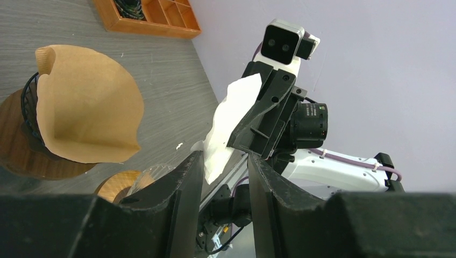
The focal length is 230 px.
Would you say the brown paper filter is wider than 1.5 in? Write 1 for yes and 0 for no. Answer: 1
